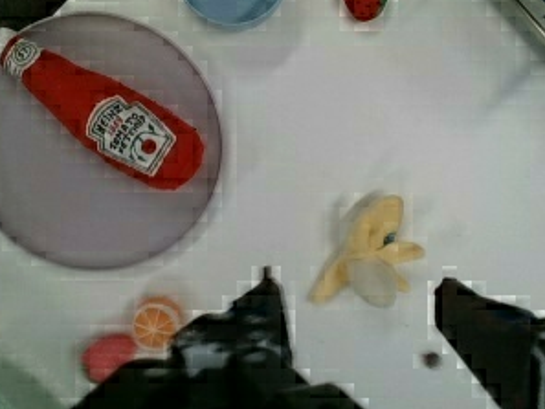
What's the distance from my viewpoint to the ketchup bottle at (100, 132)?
Approximately 52.9 centimetres.

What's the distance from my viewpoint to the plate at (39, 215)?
Approximately 58.2 centimetres.

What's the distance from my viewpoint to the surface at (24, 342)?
Approximately 58.3 centimetres.

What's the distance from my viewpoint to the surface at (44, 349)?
Approximately 58.3 centimetres.

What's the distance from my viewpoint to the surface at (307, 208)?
Approximately 59.5 centimetres.

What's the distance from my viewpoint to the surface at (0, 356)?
Approximately 58.0 centimetres.

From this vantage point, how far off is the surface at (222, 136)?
Approximately 59.4 centimetres.

